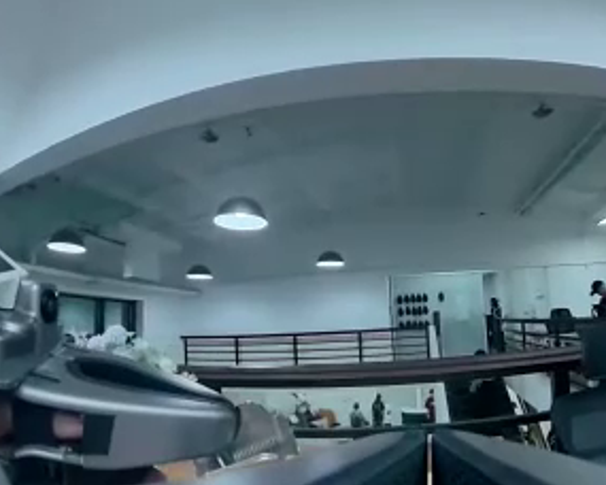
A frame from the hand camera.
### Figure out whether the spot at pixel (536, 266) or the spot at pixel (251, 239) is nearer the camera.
the spot at pixel (536, 266)

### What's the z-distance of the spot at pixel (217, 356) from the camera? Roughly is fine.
696 centimeters

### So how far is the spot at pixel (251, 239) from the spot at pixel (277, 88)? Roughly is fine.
564 centimeters

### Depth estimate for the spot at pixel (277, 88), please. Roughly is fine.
144 centimeters

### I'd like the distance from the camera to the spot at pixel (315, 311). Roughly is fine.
661 centimeters

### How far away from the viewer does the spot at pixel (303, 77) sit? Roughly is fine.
136 centimeters

